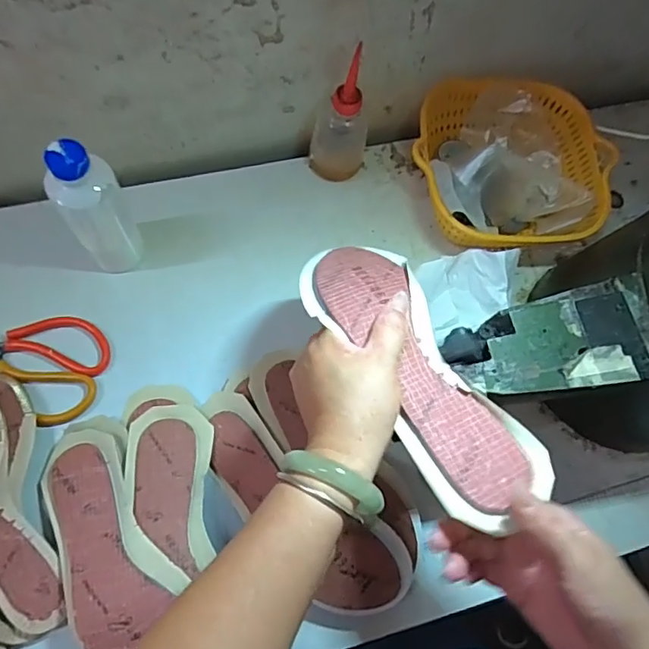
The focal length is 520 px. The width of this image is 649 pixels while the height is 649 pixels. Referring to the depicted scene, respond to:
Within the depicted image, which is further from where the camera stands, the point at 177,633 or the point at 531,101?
the point at 531,101

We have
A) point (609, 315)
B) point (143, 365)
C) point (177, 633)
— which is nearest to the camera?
point (177, 633)

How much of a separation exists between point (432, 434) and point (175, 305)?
1.106 ft

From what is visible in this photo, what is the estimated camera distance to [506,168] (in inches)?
21.69

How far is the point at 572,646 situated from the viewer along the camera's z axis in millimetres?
317

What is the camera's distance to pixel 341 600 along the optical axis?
0.454 metres

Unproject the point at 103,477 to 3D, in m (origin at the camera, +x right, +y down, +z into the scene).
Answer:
(-0.203, 0.140, 0.475)

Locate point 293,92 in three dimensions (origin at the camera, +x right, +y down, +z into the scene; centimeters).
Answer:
(-3.4, -25.1, 56.1)

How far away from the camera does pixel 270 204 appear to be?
23.56 inches

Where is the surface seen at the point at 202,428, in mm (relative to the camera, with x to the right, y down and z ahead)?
(-120, 102, 507)

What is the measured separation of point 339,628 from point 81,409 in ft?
1.060

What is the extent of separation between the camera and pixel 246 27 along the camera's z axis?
460 millimetres

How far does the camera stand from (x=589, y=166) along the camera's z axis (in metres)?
0.586

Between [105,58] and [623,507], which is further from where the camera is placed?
[623,507]

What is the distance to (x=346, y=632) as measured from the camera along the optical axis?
48.2cm

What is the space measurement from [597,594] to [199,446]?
0.347 m

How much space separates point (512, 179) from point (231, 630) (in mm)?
502

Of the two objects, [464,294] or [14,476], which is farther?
[464,294]

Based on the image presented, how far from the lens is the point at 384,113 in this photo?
24.57 inches

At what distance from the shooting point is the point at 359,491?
1.034 feet

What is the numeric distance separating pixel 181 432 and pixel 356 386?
0.794 feet

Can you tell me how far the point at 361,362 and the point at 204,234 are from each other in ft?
1.053

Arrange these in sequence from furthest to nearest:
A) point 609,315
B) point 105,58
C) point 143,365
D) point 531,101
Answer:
1. point 531,101
2. point 143,365
3. point 105,58
4. point 609,315
